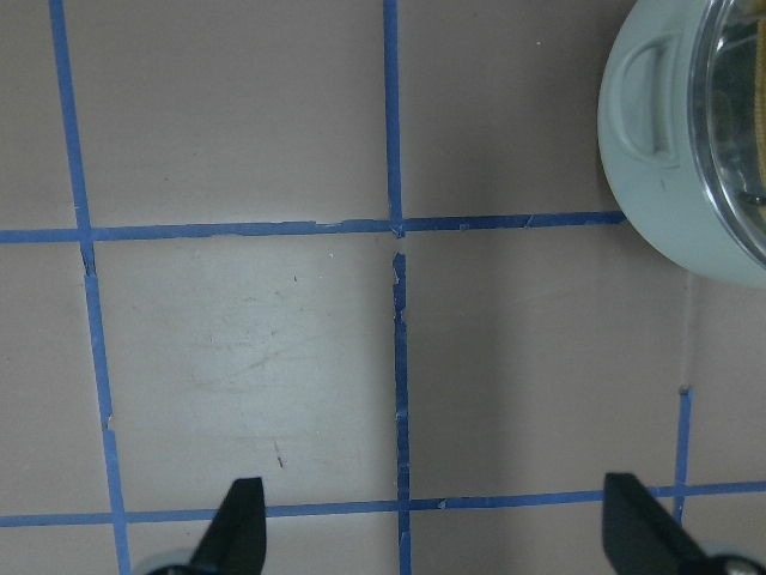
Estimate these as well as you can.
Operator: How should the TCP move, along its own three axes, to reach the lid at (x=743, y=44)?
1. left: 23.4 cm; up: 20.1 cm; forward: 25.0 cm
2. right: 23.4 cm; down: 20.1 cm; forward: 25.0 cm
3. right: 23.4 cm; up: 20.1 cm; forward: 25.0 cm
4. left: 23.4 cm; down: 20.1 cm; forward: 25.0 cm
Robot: 3
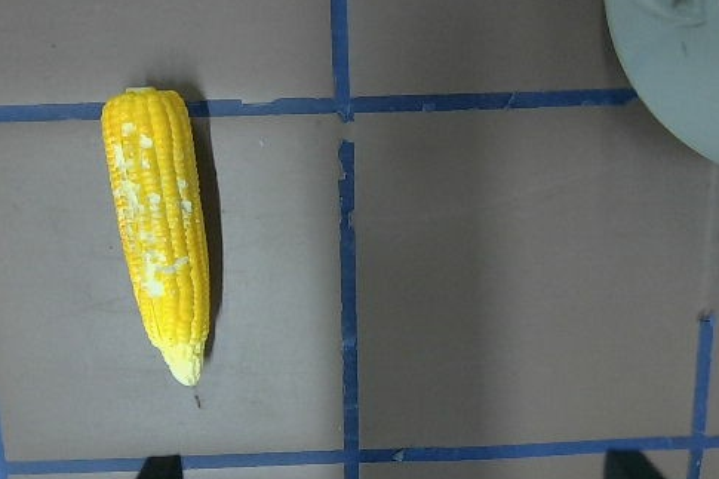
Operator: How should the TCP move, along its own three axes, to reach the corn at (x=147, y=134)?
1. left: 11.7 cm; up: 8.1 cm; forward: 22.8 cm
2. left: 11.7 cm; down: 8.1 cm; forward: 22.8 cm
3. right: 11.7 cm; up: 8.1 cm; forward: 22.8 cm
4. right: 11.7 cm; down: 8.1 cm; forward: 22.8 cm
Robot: 1
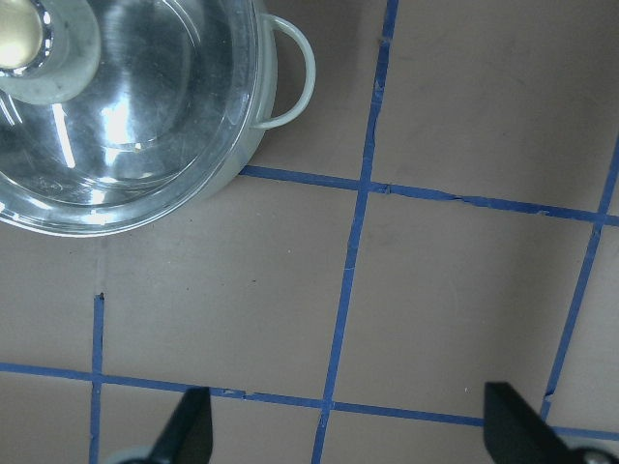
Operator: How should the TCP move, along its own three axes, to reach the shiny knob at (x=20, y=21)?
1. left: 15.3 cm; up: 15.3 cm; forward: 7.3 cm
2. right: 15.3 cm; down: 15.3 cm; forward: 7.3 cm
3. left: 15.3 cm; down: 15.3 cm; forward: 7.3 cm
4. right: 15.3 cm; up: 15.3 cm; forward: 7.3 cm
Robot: 1
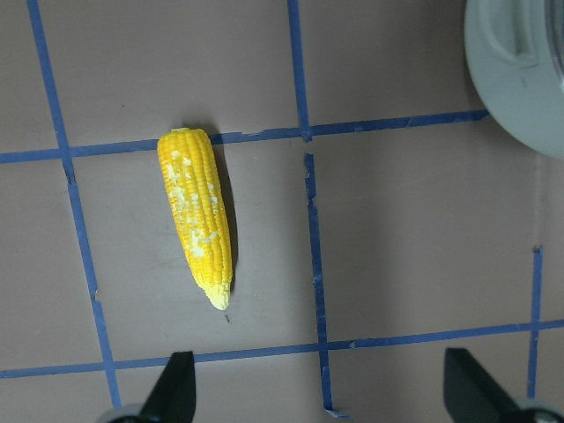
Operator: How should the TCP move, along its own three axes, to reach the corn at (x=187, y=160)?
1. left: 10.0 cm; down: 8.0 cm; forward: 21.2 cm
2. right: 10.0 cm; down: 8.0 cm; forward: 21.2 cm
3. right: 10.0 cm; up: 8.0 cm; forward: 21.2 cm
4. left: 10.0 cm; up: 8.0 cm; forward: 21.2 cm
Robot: 4
